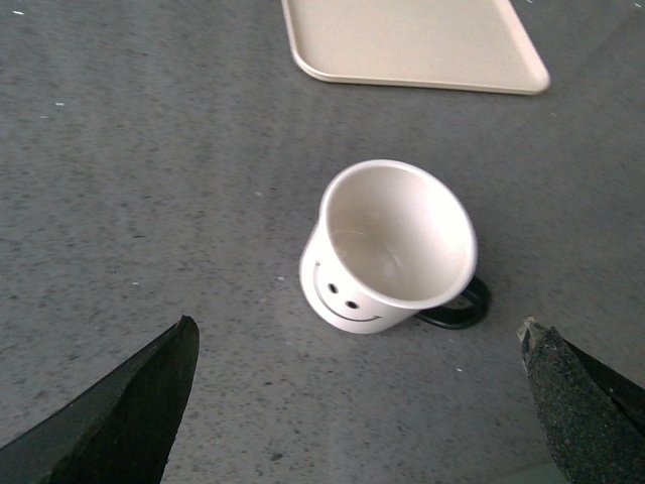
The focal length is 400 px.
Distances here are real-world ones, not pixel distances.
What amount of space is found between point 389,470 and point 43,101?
1.186 feet

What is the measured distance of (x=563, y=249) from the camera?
1.211 ft

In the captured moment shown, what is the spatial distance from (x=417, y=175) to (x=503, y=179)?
0.609ft

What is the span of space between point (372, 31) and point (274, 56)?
0.123m

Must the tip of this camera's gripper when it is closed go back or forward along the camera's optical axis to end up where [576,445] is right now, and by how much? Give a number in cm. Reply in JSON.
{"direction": "back", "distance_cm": 2.0}

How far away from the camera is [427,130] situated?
0.390m

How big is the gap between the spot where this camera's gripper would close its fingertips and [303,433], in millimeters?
178

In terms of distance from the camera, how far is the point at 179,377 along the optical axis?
0.089 metres

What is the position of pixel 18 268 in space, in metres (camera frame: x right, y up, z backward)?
(-0.190, -0.013, -0.250)

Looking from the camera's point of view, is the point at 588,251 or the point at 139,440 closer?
the point at 139,440

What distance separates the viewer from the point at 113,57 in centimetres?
33.5

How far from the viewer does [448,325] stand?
272 millimetres

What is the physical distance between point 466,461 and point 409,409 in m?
0.050

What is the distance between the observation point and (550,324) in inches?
13.04

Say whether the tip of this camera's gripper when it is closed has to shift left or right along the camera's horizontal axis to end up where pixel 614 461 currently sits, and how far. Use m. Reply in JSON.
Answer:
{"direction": "right", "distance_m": 0.045}

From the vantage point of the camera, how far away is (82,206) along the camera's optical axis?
0.276 meters

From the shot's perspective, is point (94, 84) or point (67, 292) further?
point (94, 84)

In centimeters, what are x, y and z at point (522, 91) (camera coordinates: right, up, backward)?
(22.3, 17.4, -44.3)

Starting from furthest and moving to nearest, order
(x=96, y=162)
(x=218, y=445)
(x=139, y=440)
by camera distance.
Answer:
(x=96, y=162) > (x=218, y=445) > (x=139, y=440)

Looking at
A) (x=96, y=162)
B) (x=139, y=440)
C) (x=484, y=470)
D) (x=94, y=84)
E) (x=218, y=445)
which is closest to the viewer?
(x=139, y=440)

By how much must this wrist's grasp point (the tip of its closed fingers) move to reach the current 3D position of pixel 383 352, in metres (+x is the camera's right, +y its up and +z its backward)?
(0.035, -0.052, -0.184)

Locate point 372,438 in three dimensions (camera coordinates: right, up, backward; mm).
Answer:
(33, -123, -260)

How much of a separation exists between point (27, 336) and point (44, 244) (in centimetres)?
6.0

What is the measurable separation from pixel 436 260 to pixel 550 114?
0.302 metres

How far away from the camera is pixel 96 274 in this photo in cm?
25.9

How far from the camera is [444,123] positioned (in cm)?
40.0

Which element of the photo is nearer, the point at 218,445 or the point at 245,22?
the point at 218,445
